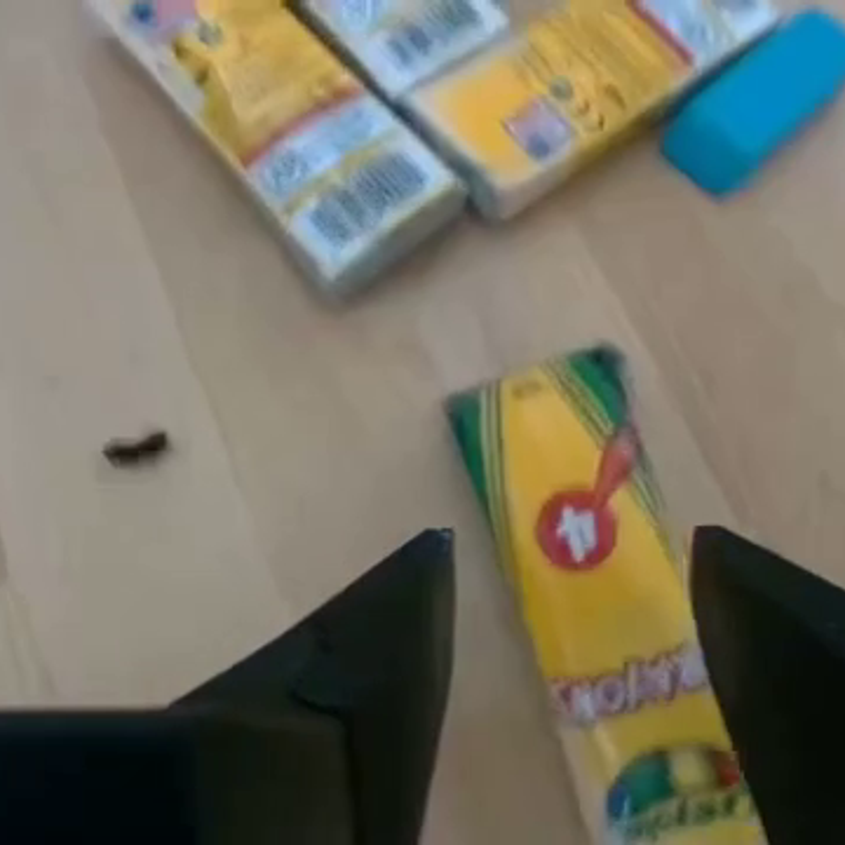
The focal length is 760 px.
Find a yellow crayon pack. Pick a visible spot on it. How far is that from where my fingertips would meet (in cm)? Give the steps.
Where the fingertips would meet: pixel (572, 554), depth: about 10.9 cm
Yellow crayon pack: pixel (350, 186), depth: about 16.3 cm
Forward = object depth - fingertip depth = 16.3 - 10.9 = 5.4 cm
Right of the fingertips: about -4.3 cm
Down from the fingertips: about -7.0 cm
Straight-line distance = sqrt(forward^2 + right^2 + down^2) = sqrt(5.4^2 + (-4.3)^2 + (-7.0)^2) = 9.8 cm
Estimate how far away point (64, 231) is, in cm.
17.0
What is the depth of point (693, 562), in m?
0.105
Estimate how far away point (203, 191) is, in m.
0.176
